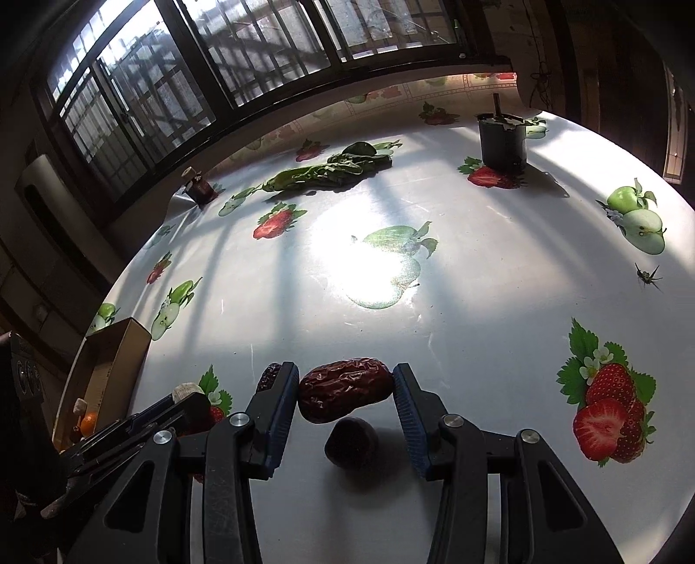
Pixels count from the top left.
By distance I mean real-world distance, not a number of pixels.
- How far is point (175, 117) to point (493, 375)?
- 1.726 metres
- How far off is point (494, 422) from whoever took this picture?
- 0.107 metres
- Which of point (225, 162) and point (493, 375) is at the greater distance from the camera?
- point (225, 162)
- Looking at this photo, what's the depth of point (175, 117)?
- 1.013 metres
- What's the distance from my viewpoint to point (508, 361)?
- 0.123 metres
